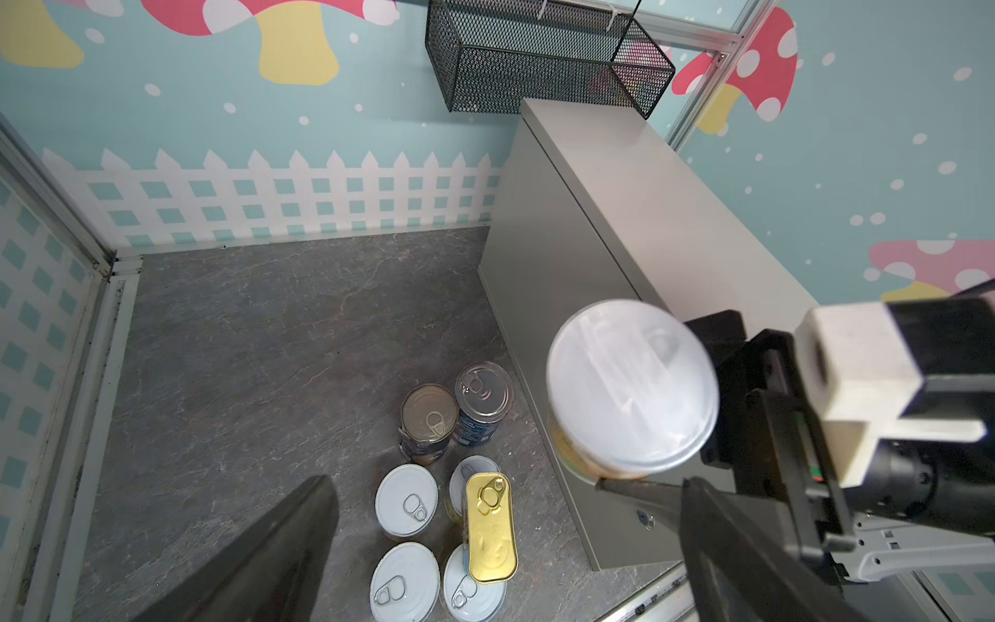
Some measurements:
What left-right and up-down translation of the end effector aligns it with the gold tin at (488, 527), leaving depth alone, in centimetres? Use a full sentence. Centering the claw on the gold tin at (488, 527) means moving it 1.4 centimetres left and 30.3 centimetres down.
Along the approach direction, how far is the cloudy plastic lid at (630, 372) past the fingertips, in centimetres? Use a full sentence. Ignoring sideways offset, the cloudy plastic lid at (630, 372) is ahead of the fingertips along the gripper's axis by 6.6 centimetres.
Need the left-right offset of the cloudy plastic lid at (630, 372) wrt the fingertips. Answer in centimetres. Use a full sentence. The side-to-side move that centers the gripper on the cloudy plastic lid at (630, 372) is 5.9 centimetres right.
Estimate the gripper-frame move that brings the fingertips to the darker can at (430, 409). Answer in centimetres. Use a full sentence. Using the gripper's own axes, the move from the fingertips to the darker can at (430, 409) is 9.3 centimetres left, 23.8 centimetres down and 29.0 centimetres forward.
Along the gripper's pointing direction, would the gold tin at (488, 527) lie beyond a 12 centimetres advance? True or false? True.
